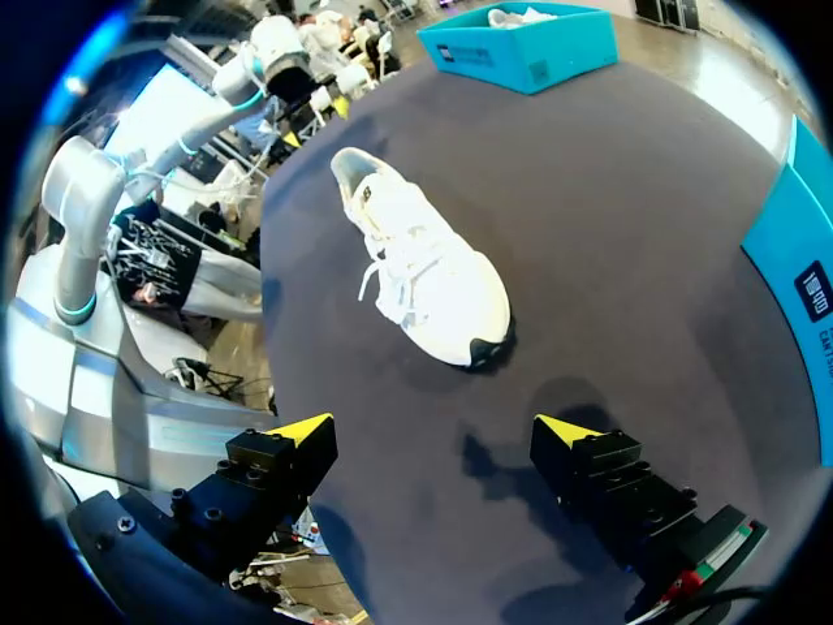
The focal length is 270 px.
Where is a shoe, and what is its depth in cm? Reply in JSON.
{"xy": [423, 261], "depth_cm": 22.3}
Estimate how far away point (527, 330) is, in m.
0.246
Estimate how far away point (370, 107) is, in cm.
58.1
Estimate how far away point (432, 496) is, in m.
0.234
